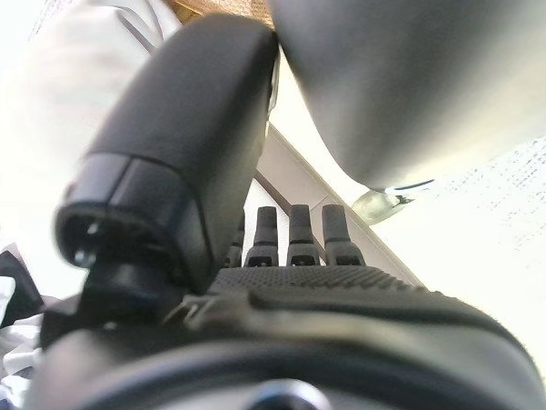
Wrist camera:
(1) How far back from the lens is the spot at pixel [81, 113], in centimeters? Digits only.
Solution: 39.5
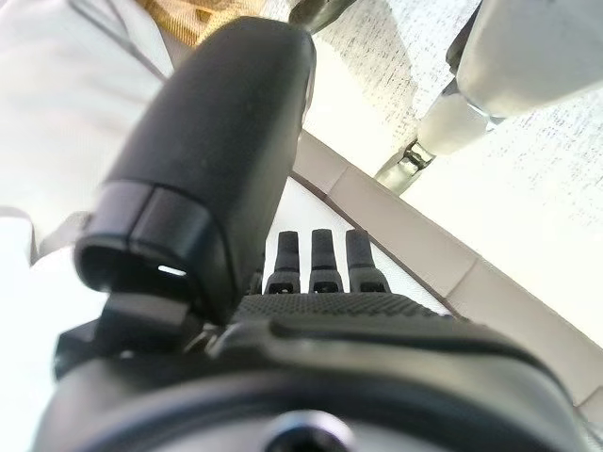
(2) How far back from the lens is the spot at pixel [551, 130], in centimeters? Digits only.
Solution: 49.4
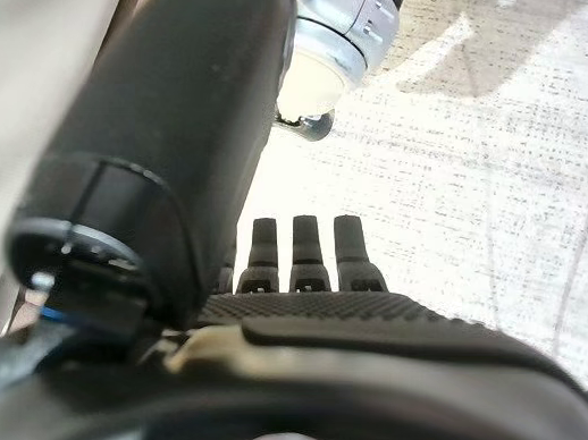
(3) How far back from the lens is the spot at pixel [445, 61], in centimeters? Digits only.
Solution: 53.9
